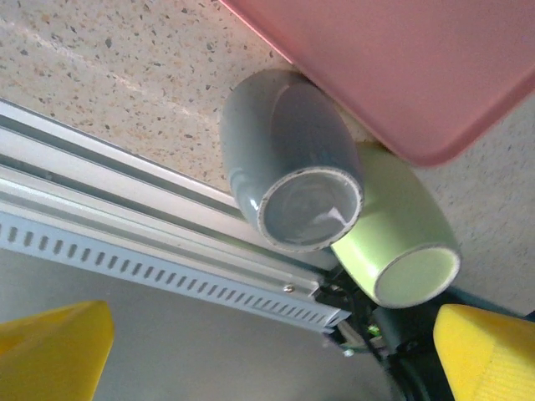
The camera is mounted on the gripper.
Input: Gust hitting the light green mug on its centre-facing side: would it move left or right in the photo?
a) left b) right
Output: b
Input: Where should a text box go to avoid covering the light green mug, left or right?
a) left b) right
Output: a
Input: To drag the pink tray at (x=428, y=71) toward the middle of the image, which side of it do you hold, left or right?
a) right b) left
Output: b
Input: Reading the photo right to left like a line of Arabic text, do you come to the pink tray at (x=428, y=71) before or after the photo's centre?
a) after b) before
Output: b
